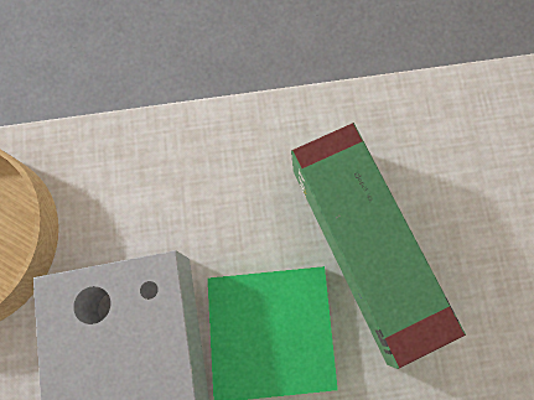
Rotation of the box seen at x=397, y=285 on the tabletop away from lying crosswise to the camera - 66°
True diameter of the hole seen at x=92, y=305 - 20 millimetres
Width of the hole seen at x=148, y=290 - 10 millimetres
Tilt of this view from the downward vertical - 15°
